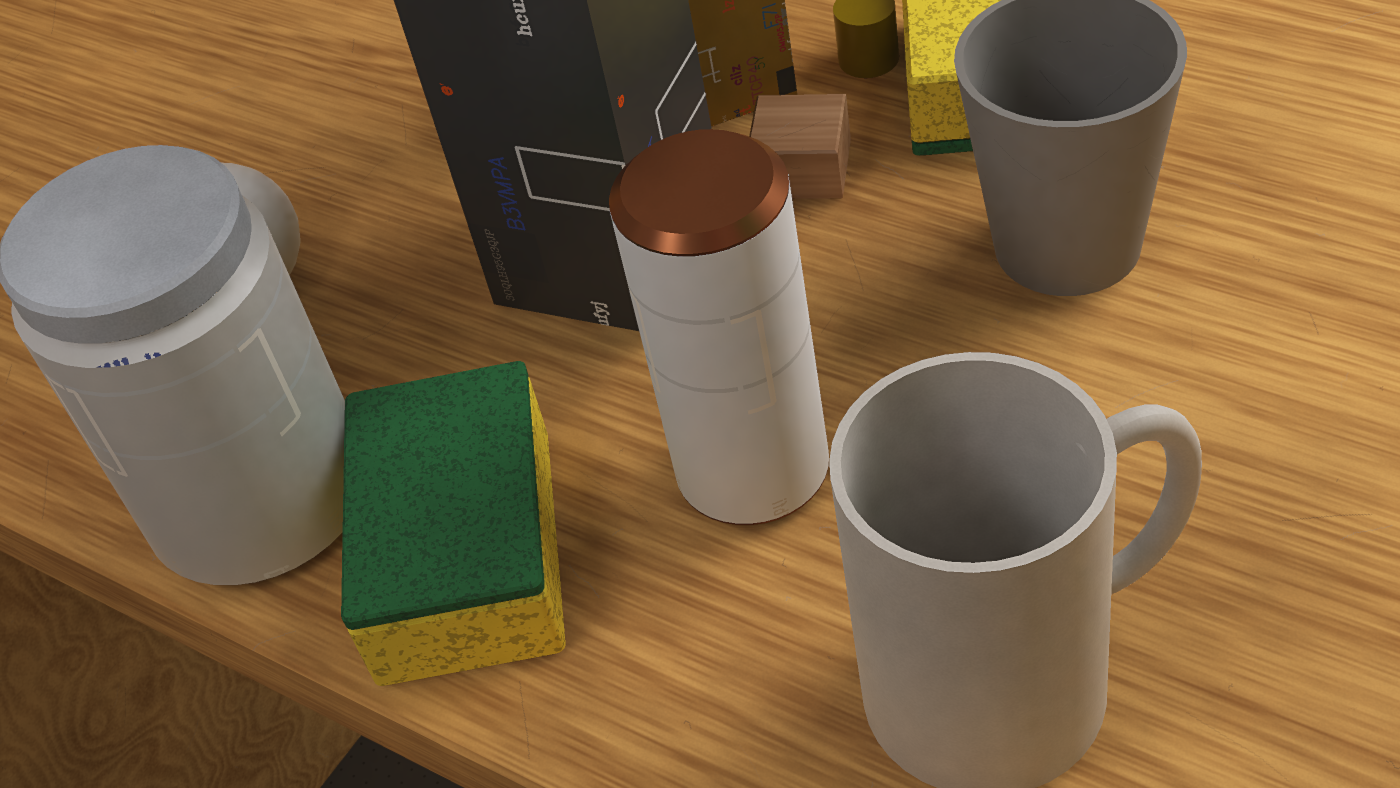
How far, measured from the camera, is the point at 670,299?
0.521 meters

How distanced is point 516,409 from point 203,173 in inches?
4.98

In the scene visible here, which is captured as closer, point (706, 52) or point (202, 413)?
point (202, 413)

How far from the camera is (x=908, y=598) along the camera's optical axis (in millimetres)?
459

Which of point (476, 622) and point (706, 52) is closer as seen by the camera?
point (476, 622)

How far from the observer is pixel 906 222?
68.8cm

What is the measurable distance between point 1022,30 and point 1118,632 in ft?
0.715

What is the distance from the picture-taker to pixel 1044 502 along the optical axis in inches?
20.49

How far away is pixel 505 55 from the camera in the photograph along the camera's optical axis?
0.585m

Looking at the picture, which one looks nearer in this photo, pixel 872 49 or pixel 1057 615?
pixel 1057 615

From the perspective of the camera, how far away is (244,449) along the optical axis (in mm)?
567

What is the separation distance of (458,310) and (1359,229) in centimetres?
33.7

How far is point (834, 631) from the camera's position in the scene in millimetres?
569

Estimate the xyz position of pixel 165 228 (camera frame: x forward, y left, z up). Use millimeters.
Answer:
(535, 160, 49)

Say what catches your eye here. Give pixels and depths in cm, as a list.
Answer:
- cap (866, 36): 73.3 cm
- mug (986, 493): 52.9 cm

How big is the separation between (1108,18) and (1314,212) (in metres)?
0.111

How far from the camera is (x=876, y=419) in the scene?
19.32 inches

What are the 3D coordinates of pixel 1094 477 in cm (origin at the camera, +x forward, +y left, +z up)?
(48.3, -10.6, -2.3)
